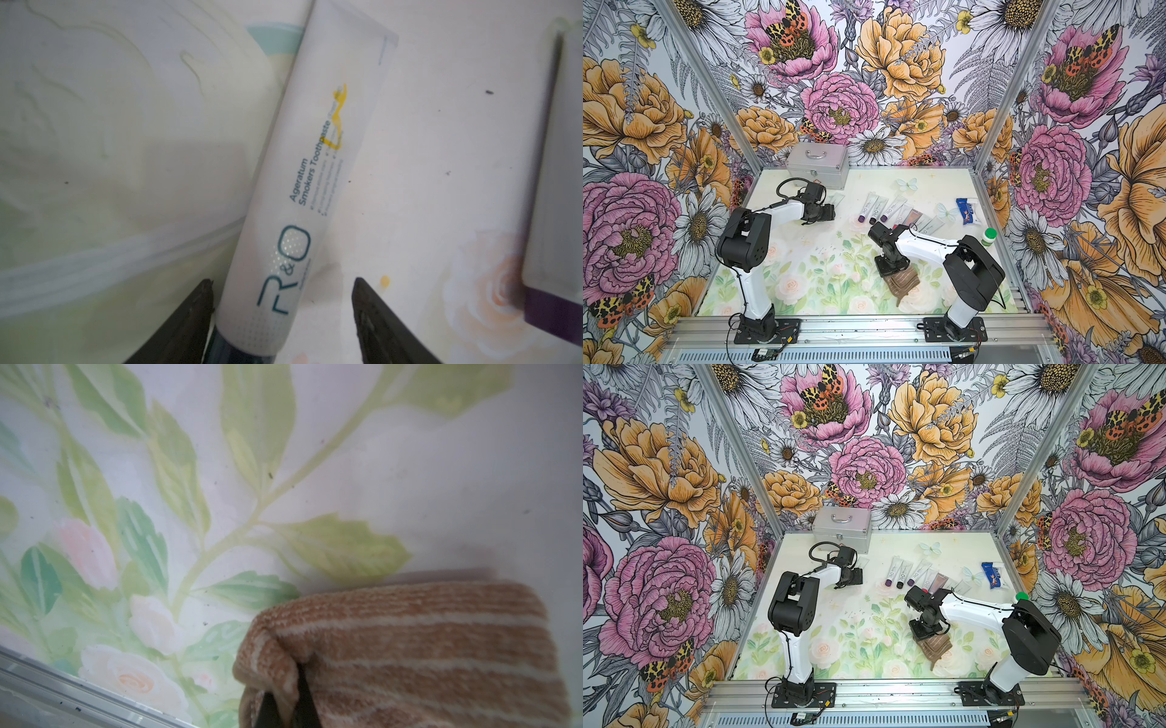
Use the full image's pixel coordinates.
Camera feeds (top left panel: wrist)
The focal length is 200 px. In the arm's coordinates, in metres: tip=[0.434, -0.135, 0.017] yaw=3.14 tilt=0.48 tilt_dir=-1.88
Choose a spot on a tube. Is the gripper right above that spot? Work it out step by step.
Tube: at (315, 158)
Where the gripper would land: (287, 287)
Gap right in the image ~ 0.012 m
Gap up in the image ~ 0.058 m
Image right, in the arm's axes = (cos(yaw), sin(yaw)) = (cos(3.14), sin(3.14)) = (-1.000, 0.002)
Image up, in the arm's axes = (-sin(yaw), cos(yaw)) = (-0.002, -1.000)
Move = gap right * image right + gap up * image up = 0.012 * (-1.000, 0.002) + 0.058 * (-0.002, -1.000) = (-0.012, -0.058) m
Goal = tip + move = (0.434, -0.135) + (-0.012, -0.058) = (0.422, -0.193) m
Length of the move = sqrt((-0.012)**2 + (-0.058)**2) = 0.059 m
Lined up (within 0.02 m)? 0.059 >= 0.02, so no
